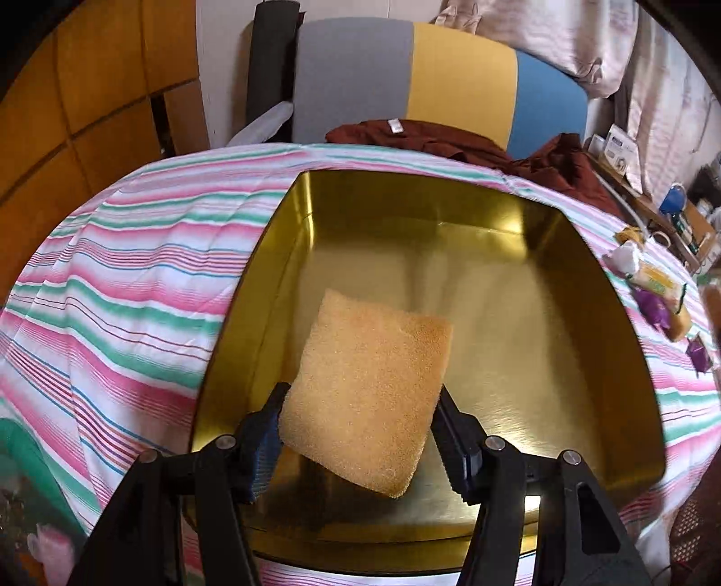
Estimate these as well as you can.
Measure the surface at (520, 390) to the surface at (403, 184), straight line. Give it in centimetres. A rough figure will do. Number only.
20

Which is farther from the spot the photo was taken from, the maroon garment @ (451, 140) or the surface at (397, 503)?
maroon garment @ (451, 140)

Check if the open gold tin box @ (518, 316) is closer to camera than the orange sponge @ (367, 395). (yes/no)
no

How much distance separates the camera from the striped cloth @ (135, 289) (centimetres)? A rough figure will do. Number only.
20

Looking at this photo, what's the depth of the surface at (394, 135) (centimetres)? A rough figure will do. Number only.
71

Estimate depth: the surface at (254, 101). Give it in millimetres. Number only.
746

